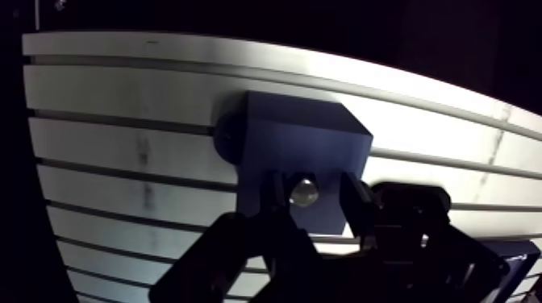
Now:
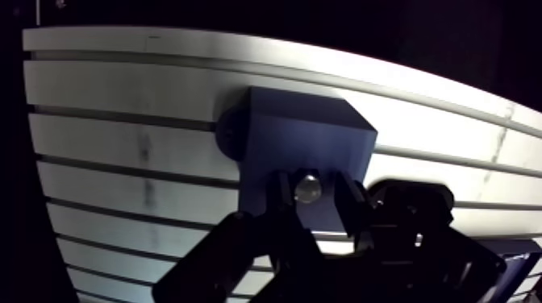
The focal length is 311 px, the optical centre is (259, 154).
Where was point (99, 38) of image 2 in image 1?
[98, 43]
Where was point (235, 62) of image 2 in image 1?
[233, 67]
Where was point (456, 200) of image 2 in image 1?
[453, 202]
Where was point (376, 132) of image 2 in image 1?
[371, 136]
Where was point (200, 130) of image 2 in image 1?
[198, 135]
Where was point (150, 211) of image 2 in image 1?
[149, 214]
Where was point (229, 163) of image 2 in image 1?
[227, 166]
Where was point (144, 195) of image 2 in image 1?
[143, 198]
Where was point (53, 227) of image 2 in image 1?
[53, 230]
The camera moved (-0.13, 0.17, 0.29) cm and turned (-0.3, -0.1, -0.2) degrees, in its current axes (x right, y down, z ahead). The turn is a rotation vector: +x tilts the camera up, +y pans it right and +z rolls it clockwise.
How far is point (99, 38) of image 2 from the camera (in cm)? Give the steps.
Match in image 1: (98, 43)
Lens distortion: too large to triangulate
Estimated depth: about 20.6 cm
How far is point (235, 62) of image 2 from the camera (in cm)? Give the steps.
Match in image 1: (233, 67)
Lens distortion: small
Without the rotation = (233, 67) rotated by (0.3, 0.1, 0.2) degrees = (234, 65)
Disparity in y = 65 - 62 = 3 px, too small to triangulate
Estimated depth: about 22.5 cm
